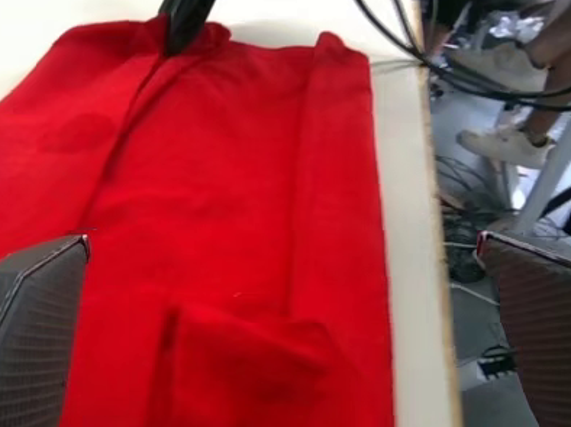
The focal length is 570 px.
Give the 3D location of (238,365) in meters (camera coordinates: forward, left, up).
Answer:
(0.183, 0.015, -0.049)

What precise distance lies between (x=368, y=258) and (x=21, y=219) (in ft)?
0.475

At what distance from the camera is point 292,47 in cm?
43.3

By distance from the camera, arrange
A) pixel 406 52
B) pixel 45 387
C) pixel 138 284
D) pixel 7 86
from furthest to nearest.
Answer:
pixel 406 52, pixel 7 86, pixel 138 284, pixel 45 387

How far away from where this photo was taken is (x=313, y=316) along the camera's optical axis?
0.696ft

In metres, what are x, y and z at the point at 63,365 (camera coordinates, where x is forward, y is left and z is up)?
(0.084, 0.034, -0.023)

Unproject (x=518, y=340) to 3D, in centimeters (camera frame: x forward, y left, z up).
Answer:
(9.6, -3.7, -2.0)

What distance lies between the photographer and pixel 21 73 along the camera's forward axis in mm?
346

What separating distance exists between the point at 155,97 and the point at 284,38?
17.4cm

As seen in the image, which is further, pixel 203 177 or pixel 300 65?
pixel 300 65

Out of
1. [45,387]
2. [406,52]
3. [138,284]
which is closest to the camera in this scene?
[45,387]

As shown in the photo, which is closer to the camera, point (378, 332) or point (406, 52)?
point (378, 332)

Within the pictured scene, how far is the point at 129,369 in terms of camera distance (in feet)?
0.573

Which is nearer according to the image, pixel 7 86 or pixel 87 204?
pixel 87 204

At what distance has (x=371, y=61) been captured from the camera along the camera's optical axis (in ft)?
1.508

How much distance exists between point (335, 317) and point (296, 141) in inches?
5.42

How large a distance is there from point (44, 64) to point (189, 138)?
0.365 feet

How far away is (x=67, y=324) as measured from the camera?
8.8 centimetres

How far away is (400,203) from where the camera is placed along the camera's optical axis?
0.998 ft

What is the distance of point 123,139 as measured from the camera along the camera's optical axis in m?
0.289

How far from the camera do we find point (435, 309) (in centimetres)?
24.5

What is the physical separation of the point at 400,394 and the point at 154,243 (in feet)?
0.354
